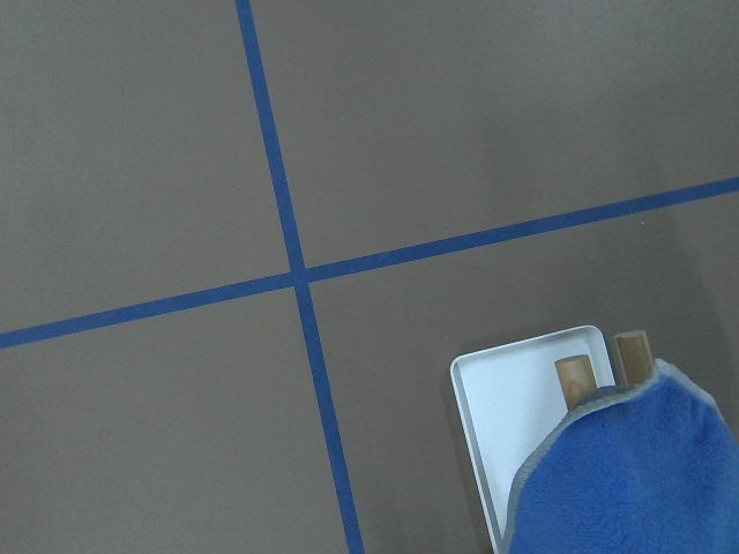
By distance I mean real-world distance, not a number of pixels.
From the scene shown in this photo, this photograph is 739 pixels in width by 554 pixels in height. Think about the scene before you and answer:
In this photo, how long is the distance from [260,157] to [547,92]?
209 millimetres

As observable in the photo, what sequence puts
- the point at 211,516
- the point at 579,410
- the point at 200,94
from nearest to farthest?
the point at 579,410 → the point at 211,516 → the point at 200,94

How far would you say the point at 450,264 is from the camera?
37.1cm

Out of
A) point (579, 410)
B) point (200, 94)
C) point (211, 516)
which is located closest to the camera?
point (579, 410)

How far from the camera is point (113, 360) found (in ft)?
1.174

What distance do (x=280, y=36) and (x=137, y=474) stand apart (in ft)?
1.034

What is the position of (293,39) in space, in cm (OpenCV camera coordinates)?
(-5.4, -17.1, 38.1)

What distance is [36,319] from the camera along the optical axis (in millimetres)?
359

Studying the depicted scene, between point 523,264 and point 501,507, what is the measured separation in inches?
6.43

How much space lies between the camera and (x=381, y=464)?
1.173 ft

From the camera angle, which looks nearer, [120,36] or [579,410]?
[579,410]

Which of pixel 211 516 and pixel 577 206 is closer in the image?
pixel 211 516

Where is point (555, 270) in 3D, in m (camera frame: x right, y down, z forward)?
(0.129, -0.007, 0.373)

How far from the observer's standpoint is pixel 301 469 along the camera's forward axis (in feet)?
1.167

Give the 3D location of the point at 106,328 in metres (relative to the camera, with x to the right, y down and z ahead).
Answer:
(-0.176, 0.032, 0.360)

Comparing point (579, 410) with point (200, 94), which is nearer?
point (579, 410)

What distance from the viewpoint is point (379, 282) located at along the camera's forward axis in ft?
1.208

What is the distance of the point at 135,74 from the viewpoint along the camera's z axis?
37.5 centimetres

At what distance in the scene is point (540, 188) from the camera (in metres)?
0.378

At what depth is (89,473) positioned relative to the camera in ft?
1.152

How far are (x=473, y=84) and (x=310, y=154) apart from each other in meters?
0.127

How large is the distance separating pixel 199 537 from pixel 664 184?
39.9cm

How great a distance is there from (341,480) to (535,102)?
0.968 feet
